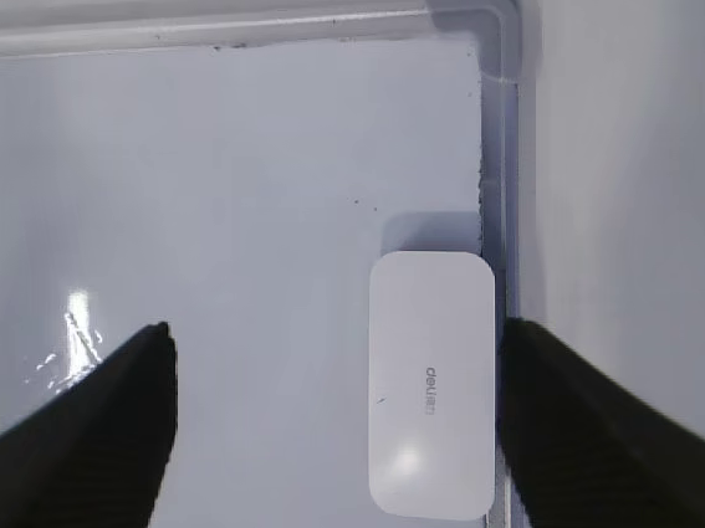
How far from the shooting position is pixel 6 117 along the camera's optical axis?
1.186ft

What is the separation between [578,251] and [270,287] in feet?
0.55

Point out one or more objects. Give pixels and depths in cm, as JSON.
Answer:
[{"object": "eraser", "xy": [432, 382], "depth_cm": 31.2}]

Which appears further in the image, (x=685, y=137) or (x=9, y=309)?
(x=9, y=309)

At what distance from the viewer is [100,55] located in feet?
1.15

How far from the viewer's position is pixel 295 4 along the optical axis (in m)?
0.33

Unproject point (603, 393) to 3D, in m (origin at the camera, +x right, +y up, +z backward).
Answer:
(0.036, -0.018, -0.090)

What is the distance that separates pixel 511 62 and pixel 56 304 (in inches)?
11.58

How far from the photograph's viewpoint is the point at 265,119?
0.34 metres

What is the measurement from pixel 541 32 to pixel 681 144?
0.09 meters

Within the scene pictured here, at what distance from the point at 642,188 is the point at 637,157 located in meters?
0.02

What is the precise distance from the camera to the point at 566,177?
0.32 meters

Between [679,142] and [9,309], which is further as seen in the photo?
[9,309]

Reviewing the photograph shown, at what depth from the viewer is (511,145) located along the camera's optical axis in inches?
12.63

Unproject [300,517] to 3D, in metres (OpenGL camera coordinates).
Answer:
(-0.029, -0.142, -0.352)

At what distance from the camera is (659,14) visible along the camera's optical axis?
0.31 metres

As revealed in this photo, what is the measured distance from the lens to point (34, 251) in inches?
14.36
